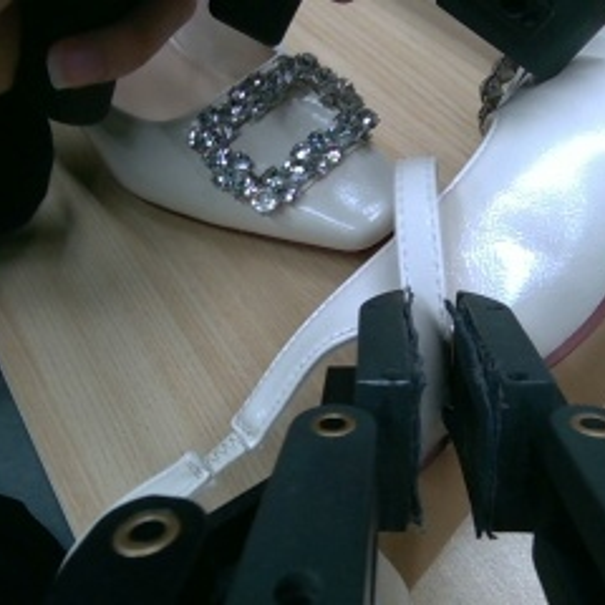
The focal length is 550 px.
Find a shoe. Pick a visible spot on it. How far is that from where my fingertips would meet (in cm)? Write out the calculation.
Where the fingertips would meet: pixel (428, 333), depth ~ 11.2 cm
Shoe: pixel (175, 147), depth ~ 17.9 cm
Forward = object depth - fingertip depth = 17.9 - 11.2 = 6.7 cm
Right of the fingertips ~ -7.7 cm
Down from the fingertips ~ -5.7 cm
Distance = sqrt(forward**2 + right**2 + down**2) = sqrt(6.7**2 + (-7.7)**2 + (-5.7)**2) = 11.7 cm
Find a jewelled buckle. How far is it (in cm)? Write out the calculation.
Pixel: (273, 187)
Edges: (214, 184), (340, 79)
Size in pixels = sqrt((340 - 214)**2 + (184 - 79)**2) = 164 px
Real size ~ 5.6 cm
Depth = focal length * real size / size in pixels = 550 * 5.6 / 164 = 18.8 cm
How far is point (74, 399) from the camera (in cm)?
17.1
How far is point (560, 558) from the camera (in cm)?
6.5
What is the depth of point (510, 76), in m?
0.128
